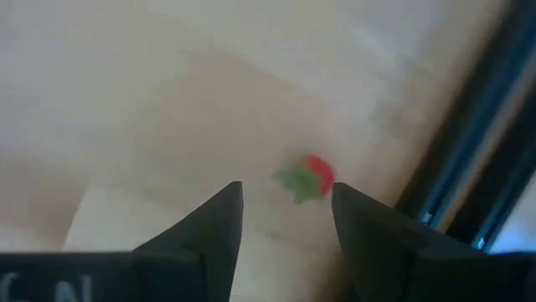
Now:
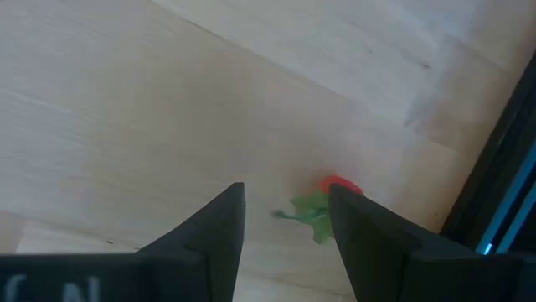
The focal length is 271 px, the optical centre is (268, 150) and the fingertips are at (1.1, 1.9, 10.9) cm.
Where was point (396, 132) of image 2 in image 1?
[362, 127]
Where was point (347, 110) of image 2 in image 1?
[324, 107]
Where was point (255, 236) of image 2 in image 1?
[254, 200]
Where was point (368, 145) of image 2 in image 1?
[341, 135]
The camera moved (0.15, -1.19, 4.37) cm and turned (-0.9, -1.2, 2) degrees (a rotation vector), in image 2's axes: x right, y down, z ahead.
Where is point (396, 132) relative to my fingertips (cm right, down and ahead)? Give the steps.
Same point in image 1: (362, 127)
Lens distortion: small
Without the rotation = (362, 127) rotated by (0.9, 1.2, -2) degrees = (368, 119)
Disparity in x = 368 − 396 = -28 px
Pixels from centre = 368 − 268 = 100 px
Depth = (focal length × move right − pixels from centre × move ahead) / disparity = (271 × 0.15 − 100 × 4.37) / (-28) = (40.65 − 437) / (-28) = -396.35 / (-28) = 14.2 cm
Right of the camera = (x − centre x) × depth / focal length = (396 − 268) × 14.2 / 271 = 6.7 cm
Down from the camera = (y − centre y) × depth / focal length = (132 − 150) × 14.2 / 271 = -0.9 cm
Offset = (right, down, depth) − fingertips = (6.7, -0.9, 14.2) − (1.1, 1.9, 10.9) = (5.6, -2.8, 3.3) cm
Would closing now pinch that exact spot? no
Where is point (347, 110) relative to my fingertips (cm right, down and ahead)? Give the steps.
Same point in image 1: (324, 107)
Lens distortion: small
Without the rotation = (324, 107) rotated by (0.9, 1.2, -2) degrees = (328, 100)
Disparity in x = 328 − 347 = -19 px
Pixels from centre = 328 − 268 = 60 px
Depth = (focal length × move right − pixels from centre × move ahead) / disparity = (271 × 0.15 − 60 × 4.37) / (-19) = (40.65 − 262.2) / (-19) = -221.55 / (-19) = 11.7 cm
Right of the camera = (x − centre x) × depth / focal length = (347 − 268) × 11.7 / 271 = 3.4 cm
Down from the camera = (y − centre y) × depth / focal length = (110 − 150) × 11.7 / 271 = -1.7 cm
Offset = (right, down, depth) − fingertips = (3.4, -1.7, 11.7) − (1.1, 1.9, 10.9) = (2.3, -3.6, 0.8) cm
Would closing now pinch that exact spot? no
